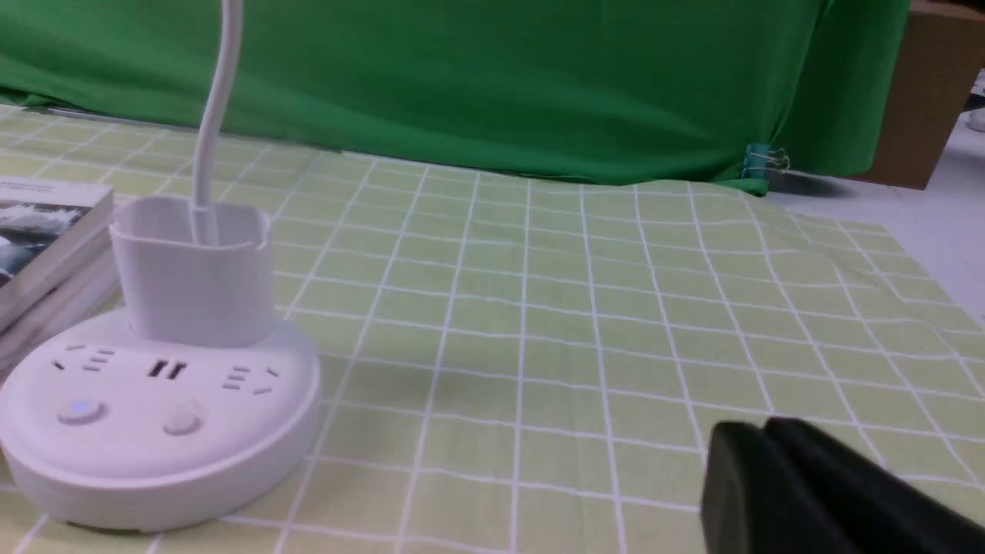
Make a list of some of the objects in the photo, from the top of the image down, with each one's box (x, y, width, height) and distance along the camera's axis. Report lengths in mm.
- white desk lamp: [0, 0, 322, 532]; 301 mm
- green cloth: [0, 0, 909, 193]; 606 mm
- brown cardboard box: [853, 0, 132, 189]; 654 mm
- book: [0, 176, 113, 153]; 393 mm
- book: [0, 237, 119, 142]; 406 mm

